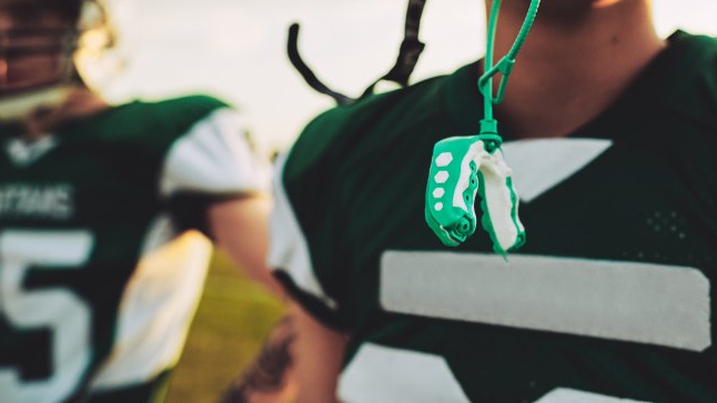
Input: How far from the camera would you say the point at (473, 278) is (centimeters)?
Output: 87.0cm.
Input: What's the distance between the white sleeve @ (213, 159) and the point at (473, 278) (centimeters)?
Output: 77.0cm.
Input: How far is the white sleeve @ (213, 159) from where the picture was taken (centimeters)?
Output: 152.9cm.
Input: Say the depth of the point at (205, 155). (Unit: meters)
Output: 1.527m.
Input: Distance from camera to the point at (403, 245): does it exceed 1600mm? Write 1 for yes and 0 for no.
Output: 0
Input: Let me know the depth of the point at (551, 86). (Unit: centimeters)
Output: 89.1cm.
